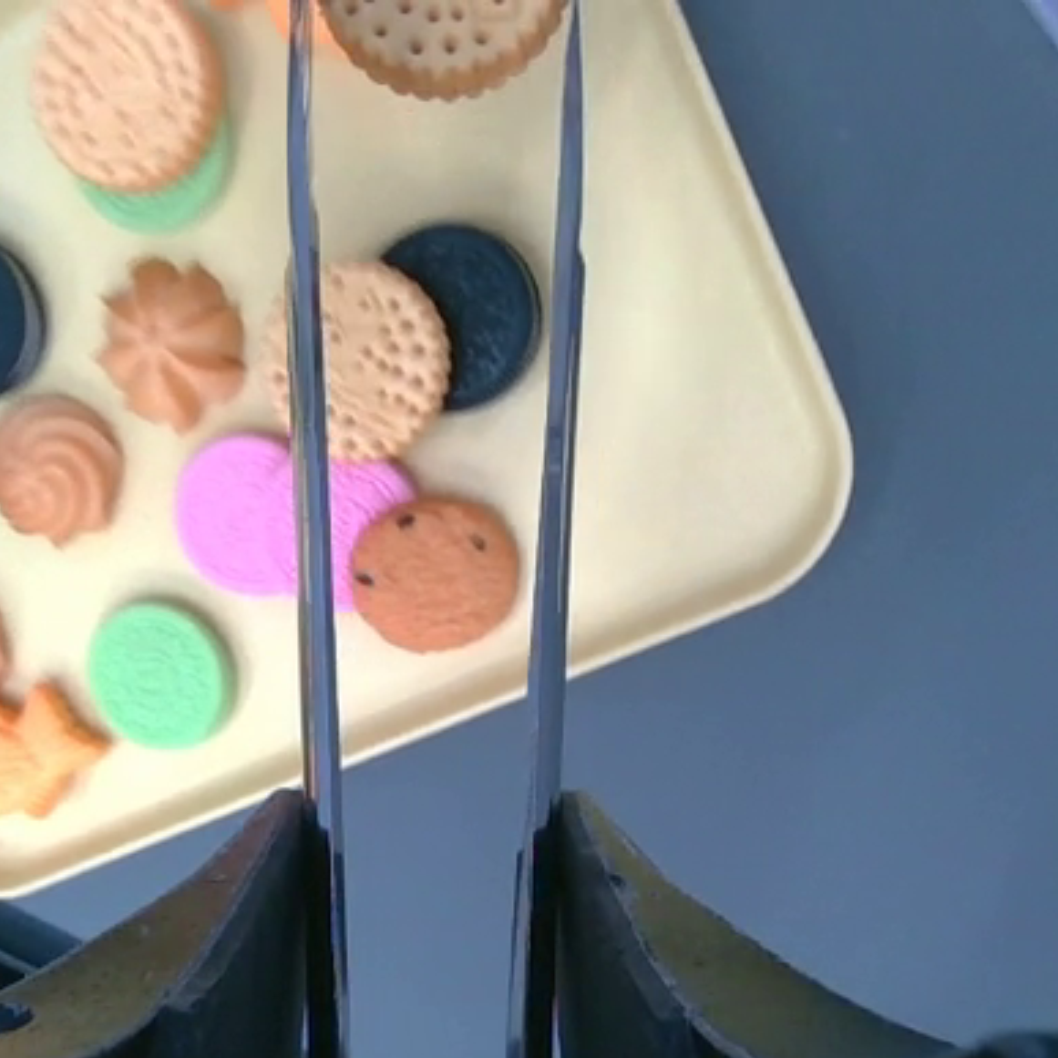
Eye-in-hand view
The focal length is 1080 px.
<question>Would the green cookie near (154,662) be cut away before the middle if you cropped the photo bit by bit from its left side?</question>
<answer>yes</answer>
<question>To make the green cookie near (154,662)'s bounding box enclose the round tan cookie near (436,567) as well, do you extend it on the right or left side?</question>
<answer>right</answer>
